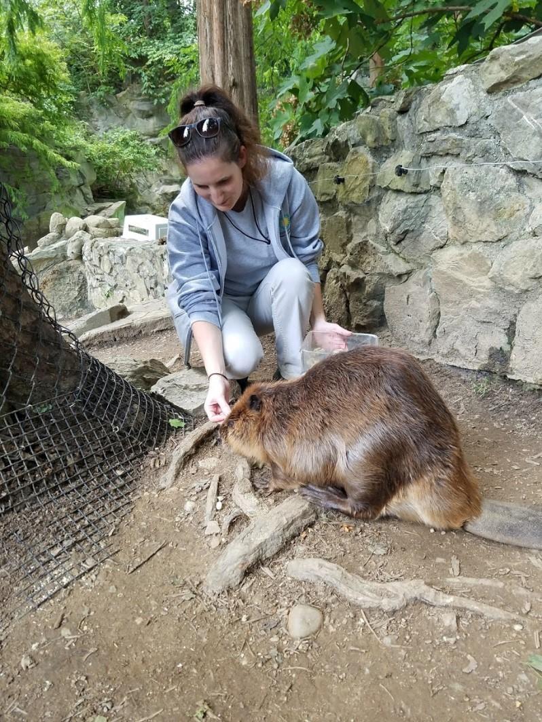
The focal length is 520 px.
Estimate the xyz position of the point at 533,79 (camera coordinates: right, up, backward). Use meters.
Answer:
(1.01, 1.09, -2.00)

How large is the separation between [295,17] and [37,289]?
7.34ft

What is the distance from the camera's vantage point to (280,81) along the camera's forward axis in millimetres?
4758

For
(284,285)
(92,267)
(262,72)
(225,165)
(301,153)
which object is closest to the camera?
(225,165)

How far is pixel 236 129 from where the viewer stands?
1.85 meters

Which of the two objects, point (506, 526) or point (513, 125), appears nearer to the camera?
point (506, 526)

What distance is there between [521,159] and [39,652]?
90.9 inches

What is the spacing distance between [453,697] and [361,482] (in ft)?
1.83

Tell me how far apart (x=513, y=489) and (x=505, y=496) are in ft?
0.17

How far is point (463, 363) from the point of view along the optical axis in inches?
94.7

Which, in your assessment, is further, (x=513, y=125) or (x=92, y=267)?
(x=92, y=267)

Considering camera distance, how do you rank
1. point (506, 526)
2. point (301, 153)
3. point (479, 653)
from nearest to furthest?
point (479, 653) → point (506, 526) → point (301, 153)

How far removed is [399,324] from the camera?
2725mm

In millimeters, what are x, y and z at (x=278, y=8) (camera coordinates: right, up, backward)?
(31, 1532, -2246)

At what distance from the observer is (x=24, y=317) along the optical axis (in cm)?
178

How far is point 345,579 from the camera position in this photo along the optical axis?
53.2 inches

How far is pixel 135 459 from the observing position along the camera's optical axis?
1936 mm

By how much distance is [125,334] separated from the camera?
3859 millimetres

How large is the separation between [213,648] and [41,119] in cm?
1040

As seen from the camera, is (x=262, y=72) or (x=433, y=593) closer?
(x=433, y=593)

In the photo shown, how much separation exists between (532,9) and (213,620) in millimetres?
2798

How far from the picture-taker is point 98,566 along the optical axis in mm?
1499

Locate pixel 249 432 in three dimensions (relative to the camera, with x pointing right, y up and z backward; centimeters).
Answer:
(-7, -24, -172)
